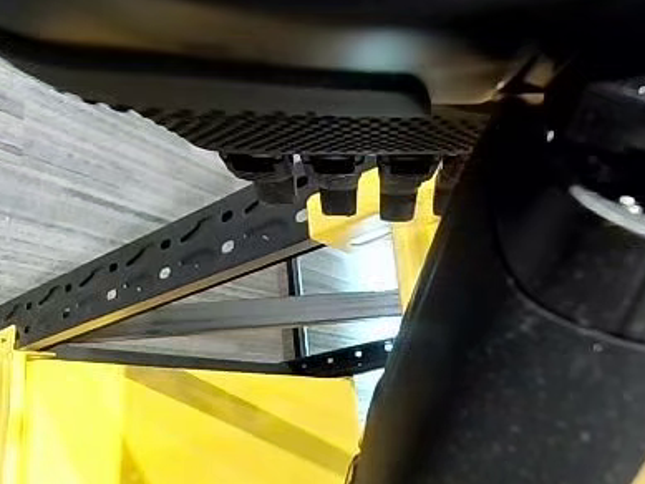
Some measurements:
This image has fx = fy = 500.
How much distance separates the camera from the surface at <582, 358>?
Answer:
About 5.9 cm.
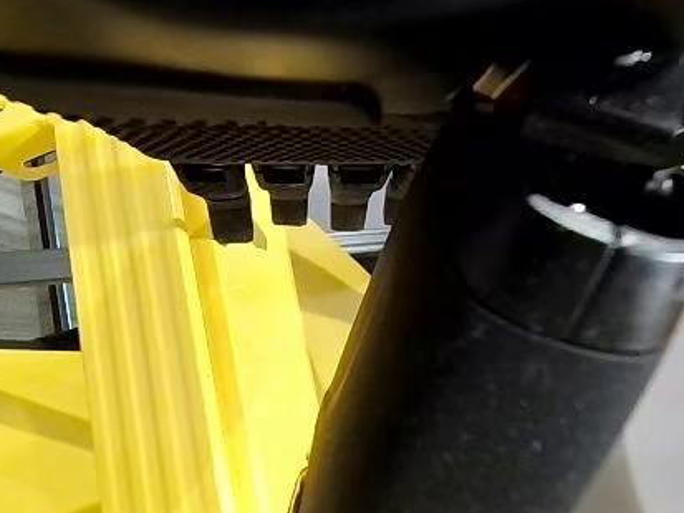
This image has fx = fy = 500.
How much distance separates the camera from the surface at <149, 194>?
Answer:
About 17.7 cm.
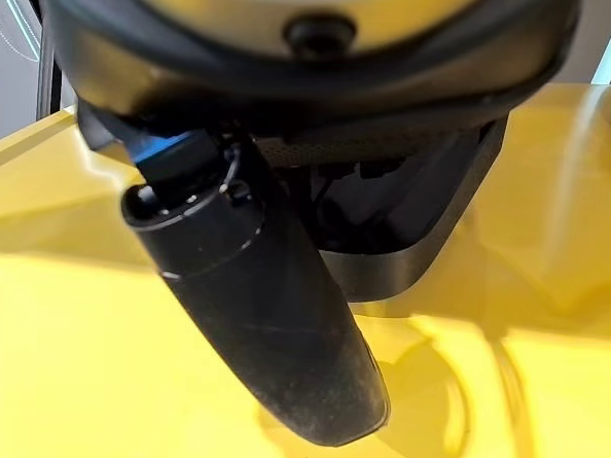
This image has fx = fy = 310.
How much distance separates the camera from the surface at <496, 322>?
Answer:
About 14.0 cm.
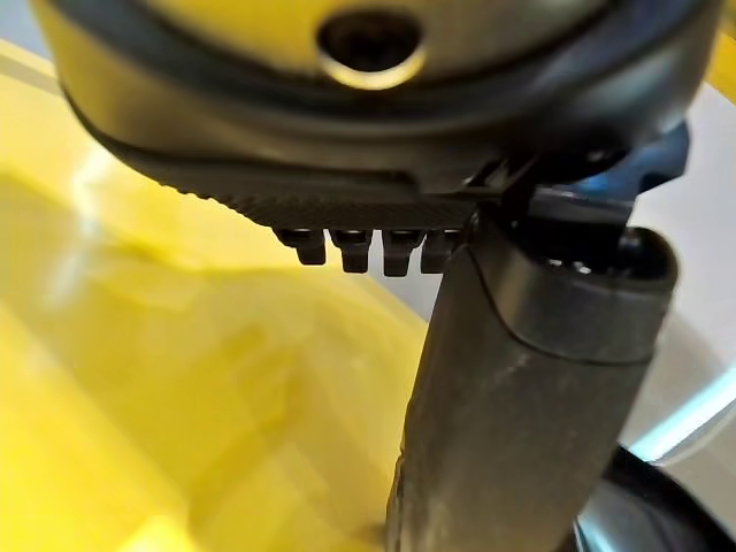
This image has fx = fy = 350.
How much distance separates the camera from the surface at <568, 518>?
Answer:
About 6.6 cm.
